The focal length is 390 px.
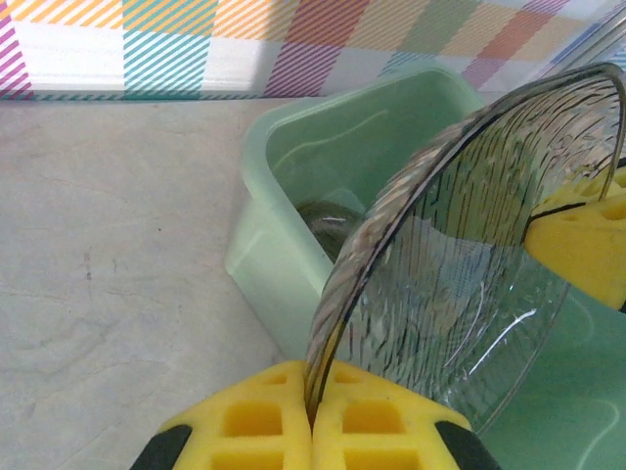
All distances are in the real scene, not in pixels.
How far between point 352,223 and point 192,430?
0.398 metres

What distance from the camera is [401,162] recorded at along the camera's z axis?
436 millimetres

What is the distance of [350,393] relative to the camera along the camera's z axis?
0.073 m

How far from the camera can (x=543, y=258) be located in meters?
0.152

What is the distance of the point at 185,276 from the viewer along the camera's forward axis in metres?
0.377

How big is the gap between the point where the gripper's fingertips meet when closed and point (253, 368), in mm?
295

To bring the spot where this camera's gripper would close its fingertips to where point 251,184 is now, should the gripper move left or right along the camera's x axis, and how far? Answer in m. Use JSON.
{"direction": "left", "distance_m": 0.033}

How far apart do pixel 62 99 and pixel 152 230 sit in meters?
0.187

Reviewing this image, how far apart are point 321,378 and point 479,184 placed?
0.298 feet

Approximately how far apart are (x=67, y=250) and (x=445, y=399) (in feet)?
1.103

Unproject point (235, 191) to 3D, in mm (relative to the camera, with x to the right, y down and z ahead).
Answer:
(-82, -51, 438)

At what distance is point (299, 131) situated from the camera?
27.3cm

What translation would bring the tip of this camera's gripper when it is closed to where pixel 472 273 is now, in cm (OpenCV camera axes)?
(6.3, -2.1, 5.5)

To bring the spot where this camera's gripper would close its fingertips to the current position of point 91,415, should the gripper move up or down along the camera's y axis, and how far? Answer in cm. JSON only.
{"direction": "down", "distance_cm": 10.8}

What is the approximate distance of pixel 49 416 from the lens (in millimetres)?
294

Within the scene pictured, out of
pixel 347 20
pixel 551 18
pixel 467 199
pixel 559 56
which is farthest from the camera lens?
pixel 559 56

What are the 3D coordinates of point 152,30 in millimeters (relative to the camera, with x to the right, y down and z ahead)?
(-156, -206, 382)

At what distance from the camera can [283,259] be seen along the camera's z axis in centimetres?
26.4

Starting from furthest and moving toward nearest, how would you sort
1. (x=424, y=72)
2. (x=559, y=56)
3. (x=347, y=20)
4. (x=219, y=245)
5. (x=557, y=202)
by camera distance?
(x=559, y=56), (x=347, y=20), (x=219, y=245), (x=424, y=72), (x=557, y=202)

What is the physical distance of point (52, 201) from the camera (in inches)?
14.03

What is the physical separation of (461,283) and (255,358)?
271mm

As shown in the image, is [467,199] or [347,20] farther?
[347,20]

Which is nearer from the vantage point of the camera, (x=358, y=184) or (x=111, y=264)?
(x=111, y=264)

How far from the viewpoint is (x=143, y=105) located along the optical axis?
0.435m

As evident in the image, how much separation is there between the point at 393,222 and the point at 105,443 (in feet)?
1.098

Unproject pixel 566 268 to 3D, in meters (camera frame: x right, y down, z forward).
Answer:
(0.099, 0.012, 0.146)
